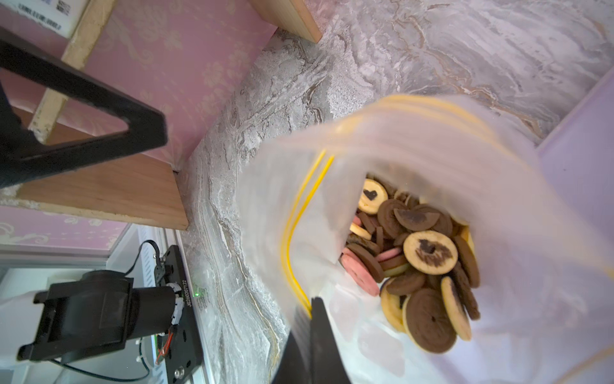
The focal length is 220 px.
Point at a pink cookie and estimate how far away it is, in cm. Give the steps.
Pixel: (387, 255)
Endpoints: (375, 259), (401, 249)
Size in the image = √((401 - 375)² + (259 - 249)²) = 28 px
Real size ≈ 1.8 cm
Distance from the camera = focal length × real size / size in the image = 220 × 1.8 / 28 = 14.1 cm
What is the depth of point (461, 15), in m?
0.227
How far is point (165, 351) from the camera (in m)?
0.320
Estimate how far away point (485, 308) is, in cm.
15.1
